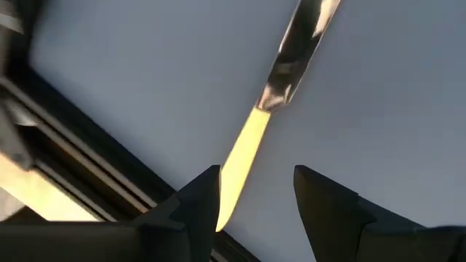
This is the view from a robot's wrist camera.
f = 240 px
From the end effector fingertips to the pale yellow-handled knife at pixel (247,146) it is 3.0 cm.
